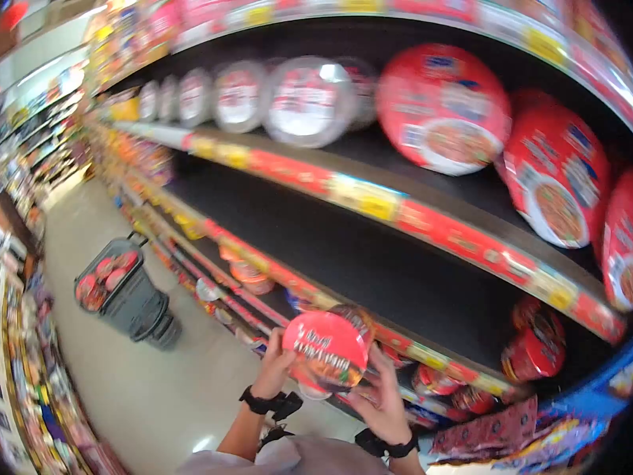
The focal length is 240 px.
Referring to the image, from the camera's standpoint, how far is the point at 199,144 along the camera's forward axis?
41.4cm

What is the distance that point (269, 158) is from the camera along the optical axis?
0.340 m

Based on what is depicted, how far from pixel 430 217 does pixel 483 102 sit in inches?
7.24

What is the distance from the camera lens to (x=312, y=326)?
12.97 inches

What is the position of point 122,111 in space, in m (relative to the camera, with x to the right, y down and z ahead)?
(-0.768, -0.509, 0.640)

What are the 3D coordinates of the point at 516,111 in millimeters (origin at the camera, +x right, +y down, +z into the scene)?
(275, -165, 207)

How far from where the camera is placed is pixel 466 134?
10.23 inches

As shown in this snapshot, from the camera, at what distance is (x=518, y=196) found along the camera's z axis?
229mm

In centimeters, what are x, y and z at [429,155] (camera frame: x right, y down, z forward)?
(16.1, -11.3, 30.1)

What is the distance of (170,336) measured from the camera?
1.238 m

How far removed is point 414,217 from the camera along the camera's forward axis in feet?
0.843

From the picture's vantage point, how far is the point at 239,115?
0.371 meters

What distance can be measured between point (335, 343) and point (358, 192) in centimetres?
20.3

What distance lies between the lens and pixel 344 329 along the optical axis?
1.005 ft
